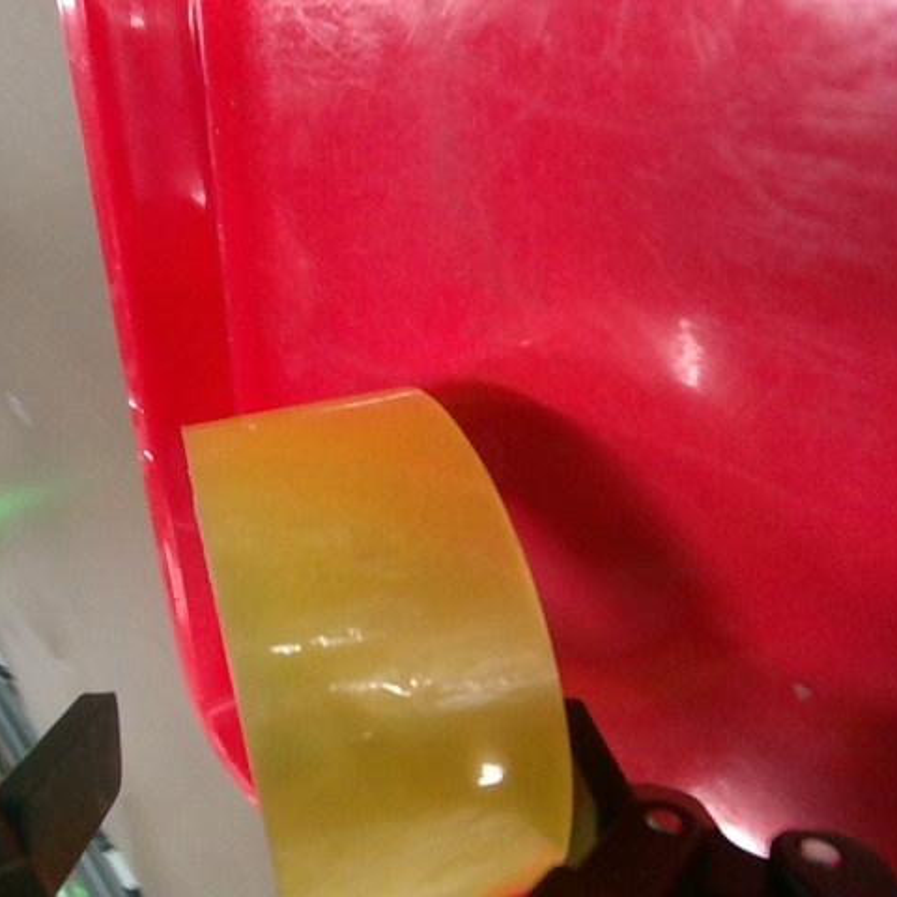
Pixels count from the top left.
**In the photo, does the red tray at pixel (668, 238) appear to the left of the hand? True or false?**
false

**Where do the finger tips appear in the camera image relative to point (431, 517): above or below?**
below

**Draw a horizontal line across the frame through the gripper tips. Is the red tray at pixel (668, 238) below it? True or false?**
false

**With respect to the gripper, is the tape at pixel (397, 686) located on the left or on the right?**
right

